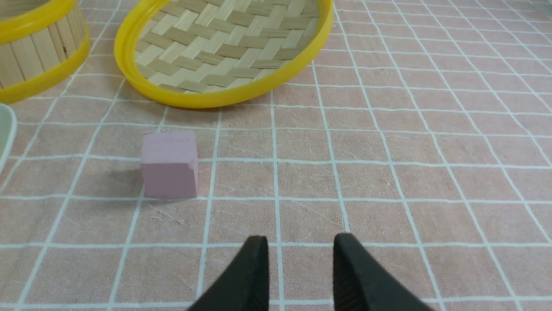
Give the depth of the point at [465, 80] relative to the camera. Report lengths in millimeters. A rough figure will do.
Answer: 428 mm
Compare the point at [490, 28] with the point at [336, 73]: which one is closer to the camera?
Answer: The point at [336, 73]
I want to know how far the point at [336, 73] is from the point at [239, 210]. Report lengths in millimeters. A rough figure will do.
Answer: 214 mm
How far does the point at [465, 80] sit from the point at [433, 74]? Report lengths in millimeters. A rough figure will do.
Answer: 34 mm
Can you tell how much farther the camera is from the point at [433, 74] than from the point at [41, 68]? Report lengths in millimeters. A rough figure will do.
Answer: 81 mm
which one is more distant the point at [239, 210] or the point at [346, 148]
Answer: The point at [346, 148]
